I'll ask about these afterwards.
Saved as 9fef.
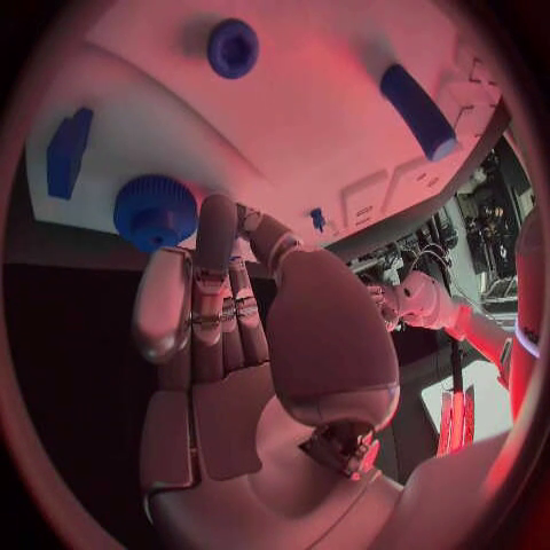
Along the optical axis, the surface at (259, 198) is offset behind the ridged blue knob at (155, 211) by 1.8 inches.
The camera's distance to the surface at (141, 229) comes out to 3.0 inches.
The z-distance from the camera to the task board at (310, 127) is 2.6 inches.
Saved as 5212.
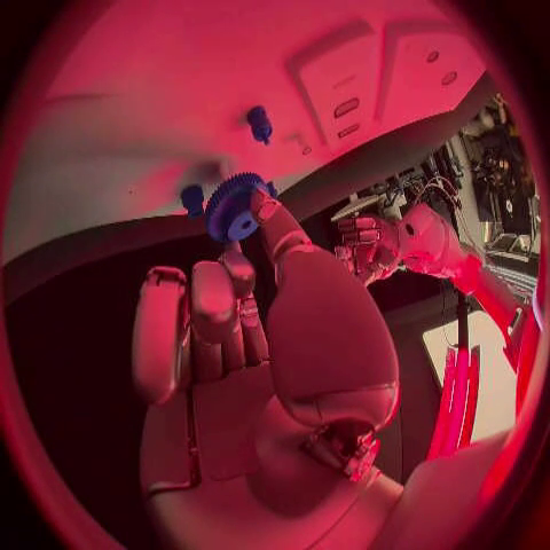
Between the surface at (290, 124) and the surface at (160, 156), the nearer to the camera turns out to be the surface at (160, 156).
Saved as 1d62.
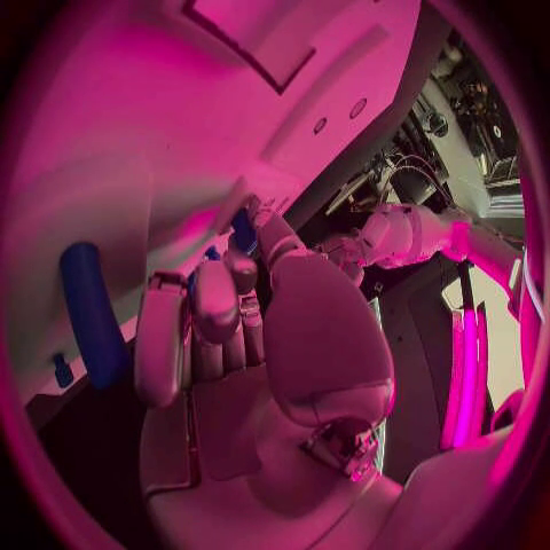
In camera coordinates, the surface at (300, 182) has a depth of 7.3 inches.
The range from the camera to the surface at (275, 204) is 7.0 inches.
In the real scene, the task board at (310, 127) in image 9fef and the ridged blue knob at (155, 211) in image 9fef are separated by 4.0 inches, point to point.
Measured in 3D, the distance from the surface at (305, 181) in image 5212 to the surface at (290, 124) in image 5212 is 5.9 inches.
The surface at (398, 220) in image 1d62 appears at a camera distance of 8.4 inches.
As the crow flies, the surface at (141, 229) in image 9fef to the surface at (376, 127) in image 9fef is 6.6 inches.
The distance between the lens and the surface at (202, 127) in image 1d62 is 2.0 inches.
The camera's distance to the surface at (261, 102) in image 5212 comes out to 3.0 inches.
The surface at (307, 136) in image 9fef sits 2.9 inches from the camera.
